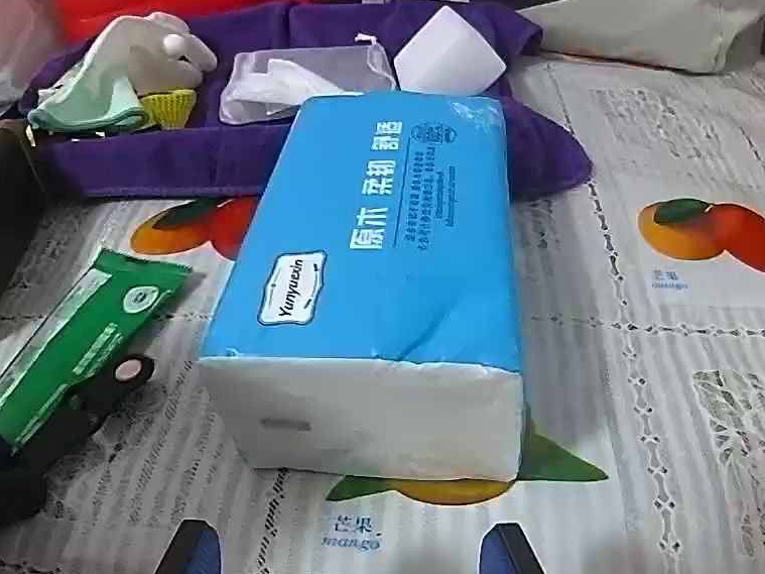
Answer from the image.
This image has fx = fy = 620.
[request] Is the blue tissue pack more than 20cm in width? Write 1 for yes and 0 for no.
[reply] 0
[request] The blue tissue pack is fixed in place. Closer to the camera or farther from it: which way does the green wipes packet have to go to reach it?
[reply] closer
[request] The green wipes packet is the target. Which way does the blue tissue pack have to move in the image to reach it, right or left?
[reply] left
